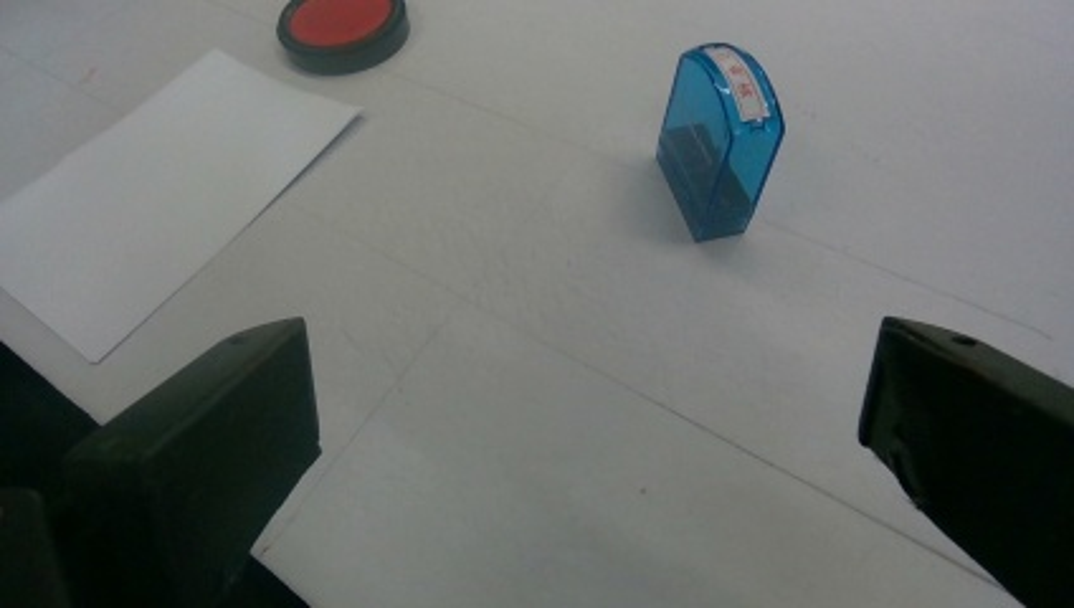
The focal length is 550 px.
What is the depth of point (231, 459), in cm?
6.8
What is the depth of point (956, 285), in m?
0.203
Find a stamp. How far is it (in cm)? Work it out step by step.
Location: (720, 140)
Opposite edges: (695, 238), (742, 52)
Size in pixels = sqrt((742 - 695)^2 + (238 - 52)^2) = 192 px
Real size: about 6.7 cm
Depth = focal length * real size / size in pixels = 550 * 6.7 / 192 = 19.2 cm
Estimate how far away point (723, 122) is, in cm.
17.7
